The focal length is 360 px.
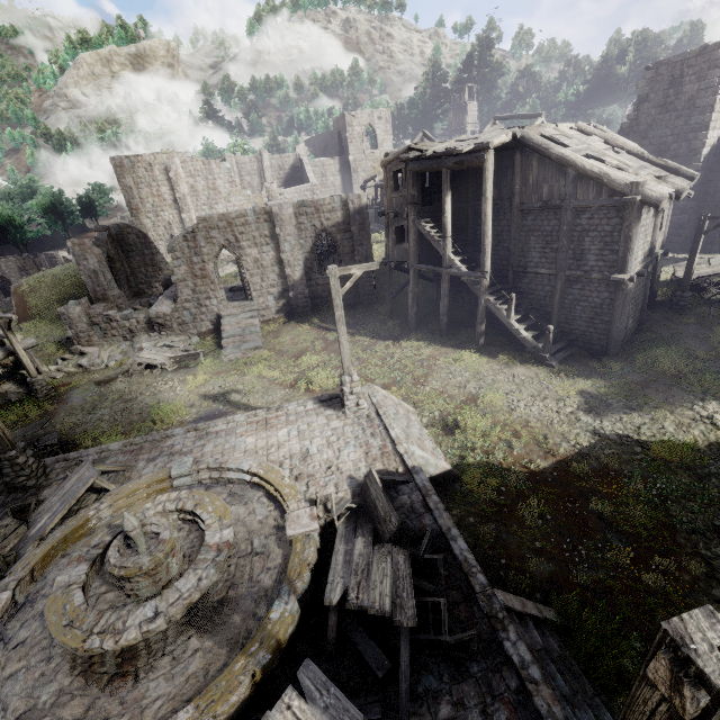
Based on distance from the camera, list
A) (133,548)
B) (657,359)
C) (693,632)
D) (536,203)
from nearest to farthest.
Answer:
1. (693,632)
2. (133,548)
3. (657,359)
4. (536,203)

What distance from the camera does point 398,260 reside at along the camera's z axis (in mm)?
21594

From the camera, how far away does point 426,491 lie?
28.2 feet

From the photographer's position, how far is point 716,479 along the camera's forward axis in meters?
9.95

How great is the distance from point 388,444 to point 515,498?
381 centimetres

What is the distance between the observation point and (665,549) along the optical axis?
8.51 metres

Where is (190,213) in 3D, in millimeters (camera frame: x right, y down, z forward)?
(-18460, -16007, 39250)

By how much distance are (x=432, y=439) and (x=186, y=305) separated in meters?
19.6

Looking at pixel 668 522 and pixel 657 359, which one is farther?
pixel 657 359

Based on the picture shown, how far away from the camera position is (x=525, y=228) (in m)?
17.2

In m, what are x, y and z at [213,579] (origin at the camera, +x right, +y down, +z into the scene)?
(-2.56, 3.84, 6.28)

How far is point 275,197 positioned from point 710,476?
4211 centimetres

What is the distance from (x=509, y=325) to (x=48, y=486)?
1820cm

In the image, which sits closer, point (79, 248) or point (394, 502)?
point (394, 502)

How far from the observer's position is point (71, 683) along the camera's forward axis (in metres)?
5.54

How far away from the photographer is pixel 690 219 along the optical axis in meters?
22.9

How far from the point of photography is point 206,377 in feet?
62.7

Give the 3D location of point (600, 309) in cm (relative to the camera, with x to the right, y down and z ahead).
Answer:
(1054, -220, 1580)

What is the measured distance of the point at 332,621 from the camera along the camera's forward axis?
5750mm

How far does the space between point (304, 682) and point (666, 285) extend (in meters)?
25.2

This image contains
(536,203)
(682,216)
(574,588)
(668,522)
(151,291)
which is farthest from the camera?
(151,291)

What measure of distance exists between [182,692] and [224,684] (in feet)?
2.40

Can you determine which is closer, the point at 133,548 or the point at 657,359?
the point at 133,548
